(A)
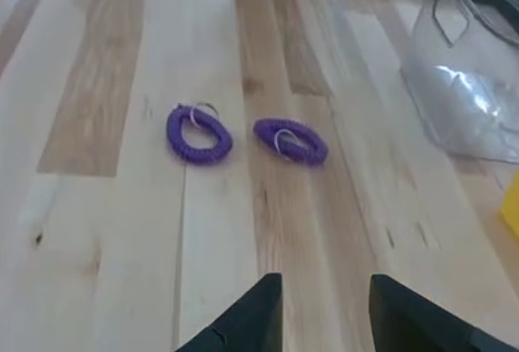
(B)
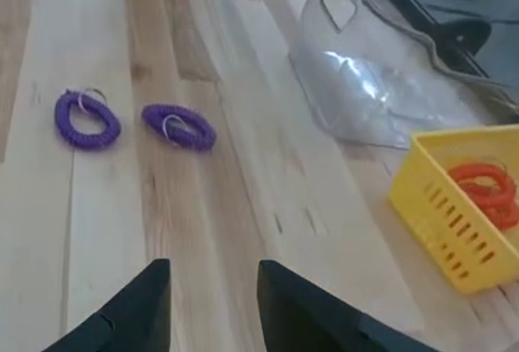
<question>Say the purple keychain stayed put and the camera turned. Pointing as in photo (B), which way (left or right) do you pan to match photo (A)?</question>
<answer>left</answer>
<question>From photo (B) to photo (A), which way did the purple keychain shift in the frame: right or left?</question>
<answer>right</answer>
